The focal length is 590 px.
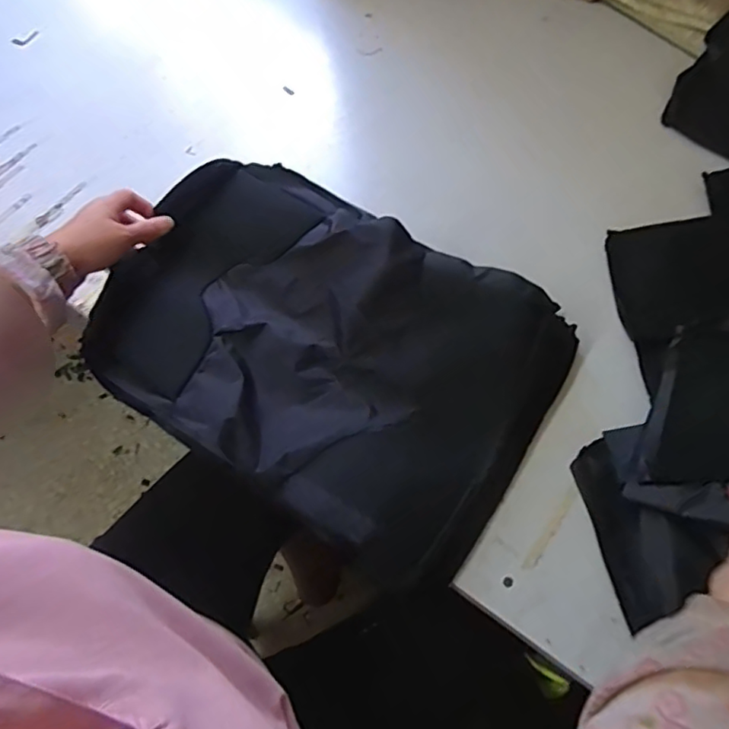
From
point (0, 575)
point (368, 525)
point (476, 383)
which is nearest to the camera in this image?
point (0, 575)

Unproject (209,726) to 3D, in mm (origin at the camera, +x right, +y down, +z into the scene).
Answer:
(-80, 187, 303)

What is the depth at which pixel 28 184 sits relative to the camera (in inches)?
28.48

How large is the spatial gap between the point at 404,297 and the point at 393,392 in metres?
0.09

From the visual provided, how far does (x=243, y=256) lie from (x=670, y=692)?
50.4 centimetres

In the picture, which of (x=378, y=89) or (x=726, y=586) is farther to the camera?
(x=378, y=89)

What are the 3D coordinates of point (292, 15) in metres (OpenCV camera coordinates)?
(-0.105, -0.510, 0.851)

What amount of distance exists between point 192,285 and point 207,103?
32.8 centimetres

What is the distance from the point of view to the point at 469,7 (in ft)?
2.84

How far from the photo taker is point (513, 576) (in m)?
0.52

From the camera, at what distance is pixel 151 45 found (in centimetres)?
84.0

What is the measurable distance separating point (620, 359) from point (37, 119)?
78.7cm

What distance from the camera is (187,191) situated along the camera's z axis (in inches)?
24.08

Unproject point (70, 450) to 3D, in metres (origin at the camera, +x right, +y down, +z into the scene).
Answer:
(-0.668, 0.196, 1.326)

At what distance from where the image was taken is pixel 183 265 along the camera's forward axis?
1.986 feet

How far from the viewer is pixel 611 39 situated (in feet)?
2.68

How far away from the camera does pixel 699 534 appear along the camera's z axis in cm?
48.1

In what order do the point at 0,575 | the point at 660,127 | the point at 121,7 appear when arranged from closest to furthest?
the point at 0,575, the point at 660,127, the point at 121,7

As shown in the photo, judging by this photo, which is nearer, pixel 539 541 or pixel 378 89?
pixel 539 541

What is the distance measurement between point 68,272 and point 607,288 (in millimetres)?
544

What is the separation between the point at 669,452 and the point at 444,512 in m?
0.21

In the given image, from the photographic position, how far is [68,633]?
0.998 feet

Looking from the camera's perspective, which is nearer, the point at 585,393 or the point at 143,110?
the point at 585,393
